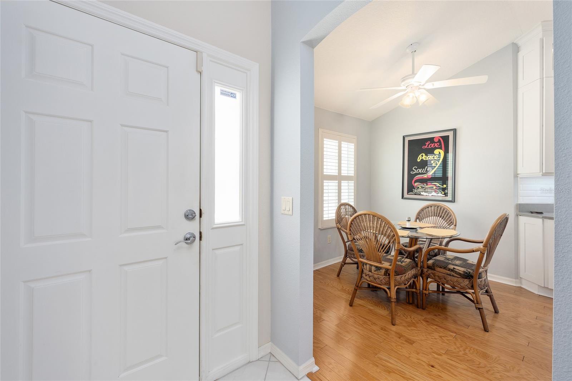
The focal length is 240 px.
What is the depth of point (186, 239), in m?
1.355
